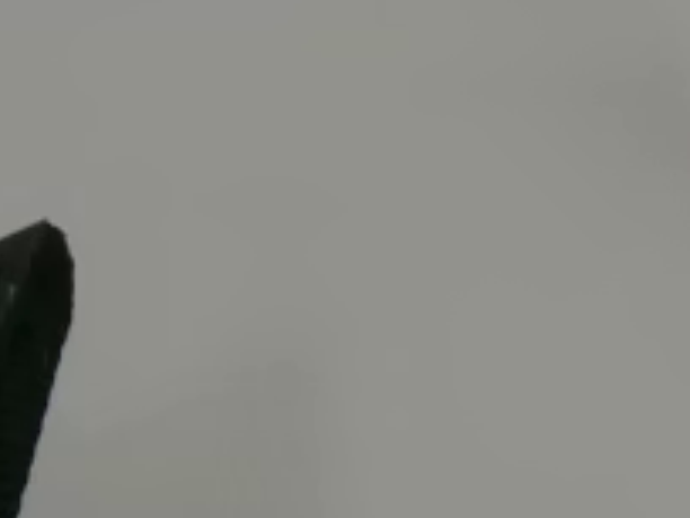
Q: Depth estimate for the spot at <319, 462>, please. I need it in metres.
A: 0.30 m
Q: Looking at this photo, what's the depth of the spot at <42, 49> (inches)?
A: 19 in
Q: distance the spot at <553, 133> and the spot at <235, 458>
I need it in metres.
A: 0.19 m
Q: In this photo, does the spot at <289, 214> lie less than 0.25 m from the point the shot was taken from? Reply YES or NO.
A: NO
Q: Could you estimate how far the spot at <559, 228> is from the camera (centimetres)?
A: 37 cm
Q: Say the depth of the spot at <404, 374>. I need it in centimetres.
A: 32 cm
